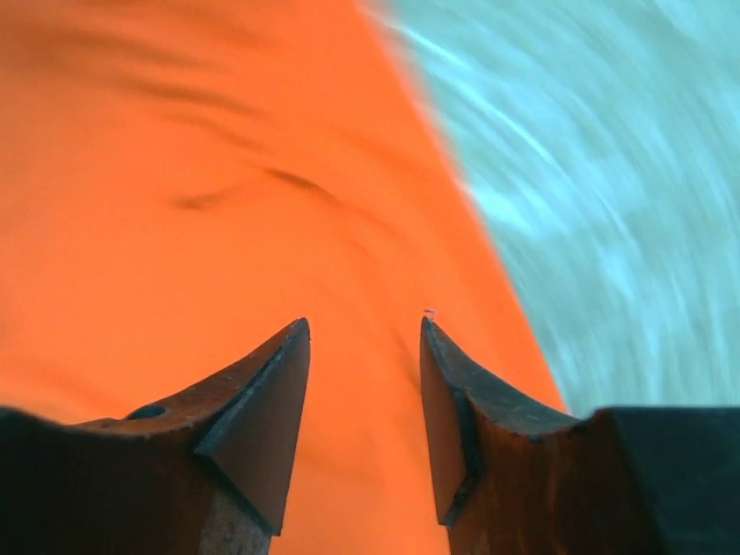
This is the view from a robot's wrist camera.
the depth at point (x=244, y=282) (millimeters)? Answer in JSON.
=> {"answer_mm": 288}
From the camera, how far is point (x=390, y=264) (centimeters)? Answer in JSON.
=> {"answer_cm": 29.8}
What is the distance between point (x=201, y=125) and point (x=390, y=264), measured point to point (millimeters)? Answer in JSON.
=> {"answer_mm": 146}
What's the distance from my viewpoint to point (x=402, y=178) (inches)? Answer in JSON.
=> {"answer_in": 11.8}
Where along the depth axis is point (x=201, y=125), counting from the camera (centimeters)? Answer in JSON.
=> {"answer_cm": 28.0}
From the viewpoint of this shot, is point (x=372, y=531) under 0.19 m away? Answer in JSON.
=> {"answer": false}
